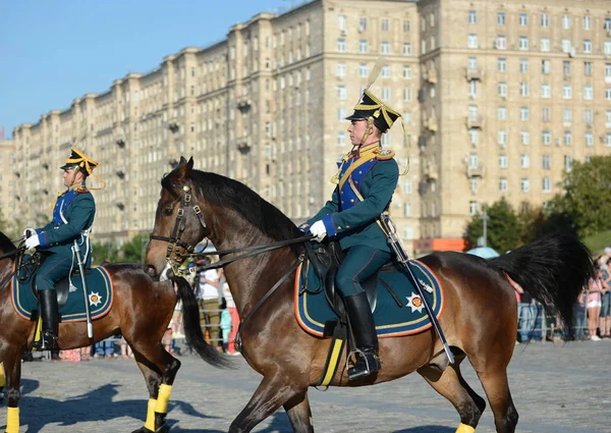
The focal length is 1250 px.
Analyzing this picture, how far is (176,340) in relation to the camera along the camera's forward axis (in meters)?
31.4

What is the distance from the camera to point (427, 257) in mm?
11969

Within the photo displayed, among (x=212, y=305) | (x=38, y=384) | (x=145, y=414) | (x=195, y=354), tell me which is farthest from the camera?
(x=212, y=305)

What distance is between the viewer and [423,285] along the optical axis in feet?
36.8

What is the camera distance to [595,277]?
12273 millimetres

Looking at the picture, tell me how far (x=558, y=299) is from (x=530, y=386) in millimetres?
7492

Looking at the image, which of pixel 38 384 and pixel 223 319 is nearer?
pixel 38 384

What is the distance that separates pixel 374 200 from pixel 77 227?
15.7ft

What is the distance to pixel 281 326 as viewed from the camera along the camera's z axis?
1047 centimetres

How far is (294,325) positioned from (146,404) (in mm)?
7580

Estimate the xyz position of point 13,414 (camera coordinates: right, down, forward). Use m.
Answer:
(-3.18, 2.15, 13.65)

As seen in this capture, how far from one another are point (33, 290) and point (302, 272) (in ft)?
16.5

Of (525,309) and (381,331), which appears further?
(525,309)

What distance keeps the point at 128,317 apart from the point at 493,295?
543cm

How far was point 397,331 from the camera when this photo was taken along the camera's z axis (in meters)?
10.9

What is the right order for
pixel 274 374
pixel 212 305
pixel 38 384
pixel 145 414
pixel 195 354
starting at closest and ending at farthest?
pixel 274 374
pixel 195 354
pixel 145 414
pixel 38 384
pixel 212 305

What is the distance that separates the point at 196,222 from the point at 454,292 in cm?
251

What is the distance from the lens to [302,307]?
10.6 m

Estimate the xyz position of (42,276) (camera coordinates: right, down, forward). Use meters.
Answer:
(-3.05, 0.70, 14.52)

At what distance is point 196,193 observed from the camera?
10.7 metres

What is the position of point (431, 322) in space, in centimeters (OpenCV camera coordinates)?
(112, 94, 1116)

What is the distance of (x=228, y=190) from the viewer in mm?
10859

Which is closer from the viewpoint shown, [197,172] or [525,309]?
[197,172]
